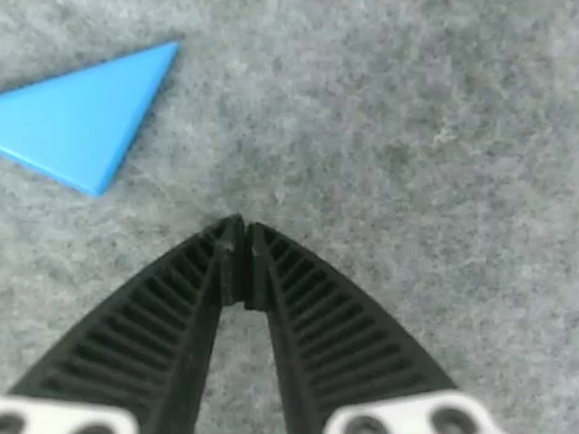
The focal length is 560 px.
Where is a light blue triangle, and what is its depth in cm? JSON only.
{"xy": [69, 123], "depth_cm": 10.6}
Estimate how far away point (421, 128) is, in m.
0.123
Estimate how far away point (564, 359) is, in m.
0.134
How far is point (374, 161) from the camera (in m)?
0.123
